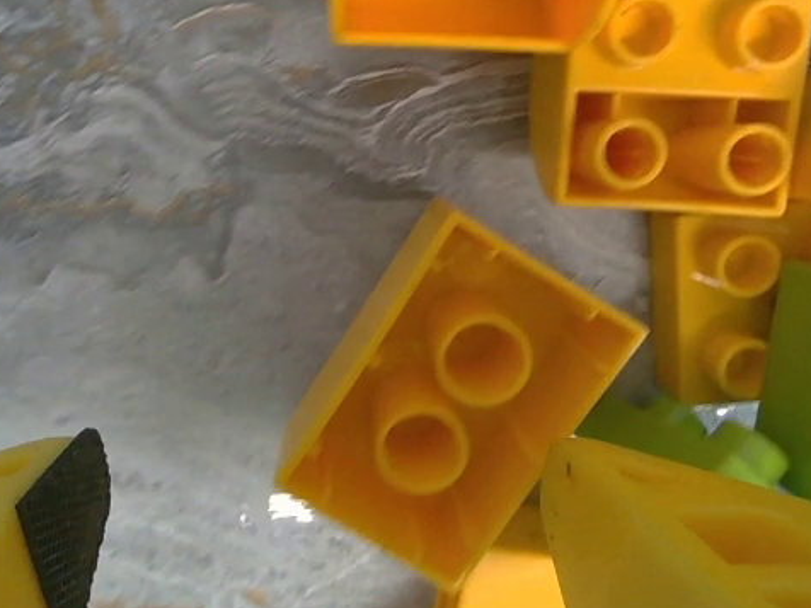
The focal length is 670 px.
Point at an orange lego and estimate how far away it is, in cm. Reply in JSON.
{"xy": [474, 360], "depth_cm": 9.8}
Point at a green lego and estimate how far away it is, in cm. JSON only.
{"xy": [803, 414], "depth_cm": 9.1}
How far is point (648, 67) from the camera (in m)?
0.09
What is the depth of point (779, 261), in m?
0.10
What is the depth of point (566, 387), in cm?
9.4
